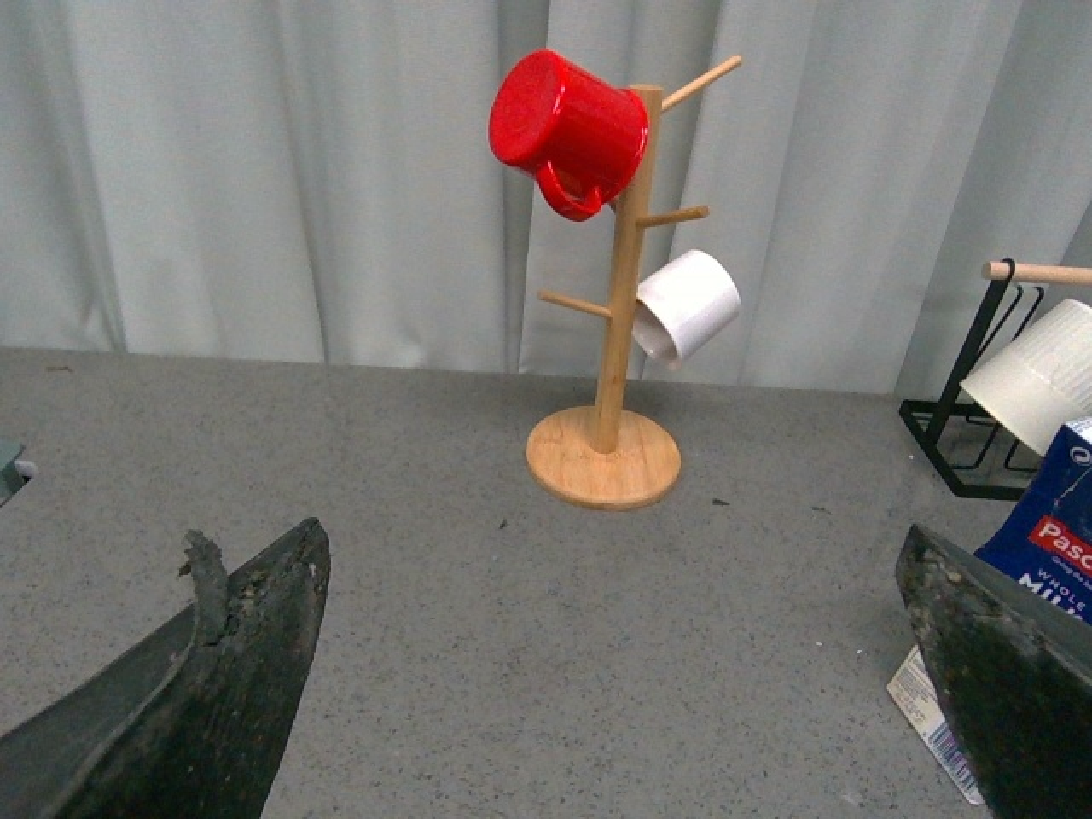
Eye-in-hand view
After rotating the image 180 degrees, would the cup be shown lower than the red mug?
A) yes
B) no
B
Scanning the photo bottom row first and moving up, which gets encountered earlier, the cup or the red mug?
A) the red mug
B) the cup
B
